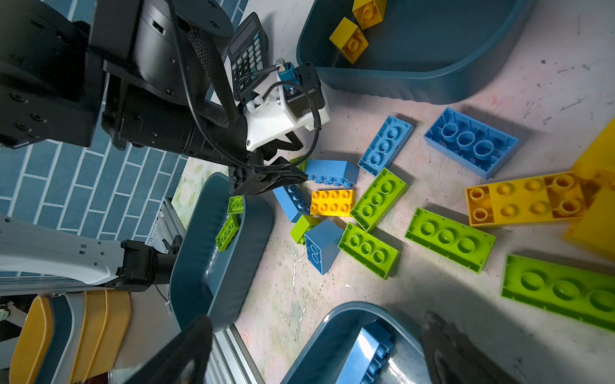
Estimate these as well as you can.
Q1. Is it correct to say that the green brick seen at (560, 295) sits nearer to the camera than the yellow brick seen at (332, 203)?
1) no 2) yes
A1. 2

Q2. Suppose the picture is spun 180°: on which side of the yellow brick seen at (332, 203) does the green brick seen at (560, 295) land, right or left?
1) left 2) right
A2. 1

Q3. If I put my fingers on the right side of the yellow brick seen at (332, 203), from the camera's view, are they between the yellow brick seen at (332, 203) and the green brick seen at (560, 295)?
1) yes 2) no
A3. 1

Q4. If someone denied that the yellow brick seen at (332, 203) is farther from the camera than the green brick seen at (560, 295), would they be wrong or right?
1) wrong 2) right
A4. 1

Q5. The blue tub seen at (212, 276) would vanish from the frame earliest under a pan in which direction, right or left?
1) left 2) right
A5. 2

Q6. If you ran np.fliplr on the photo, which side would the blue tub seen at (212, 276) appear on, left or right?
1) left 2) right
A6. 2

